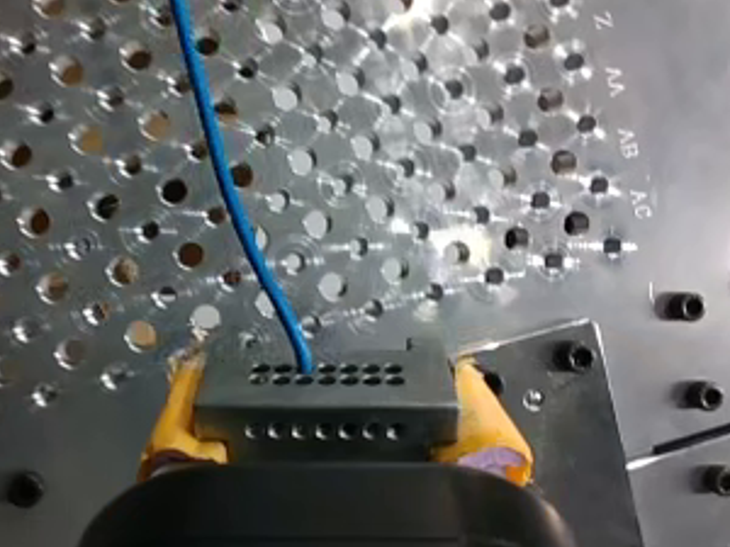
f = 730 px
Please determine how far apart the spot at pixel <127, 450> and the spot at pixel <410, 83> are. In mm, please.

~140 mm.

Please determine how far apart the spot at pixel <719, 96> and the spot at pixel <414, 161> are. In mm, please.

~103 mm.

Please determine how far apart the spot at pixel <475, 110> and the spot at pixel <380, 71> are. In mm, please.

~32 mm.

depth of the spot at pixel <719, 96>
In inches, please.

~9.8 in.

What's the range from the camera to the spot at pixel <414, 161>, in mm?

~229 mm.

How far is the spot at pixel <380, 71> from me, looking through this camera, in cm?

~22.6 cm.

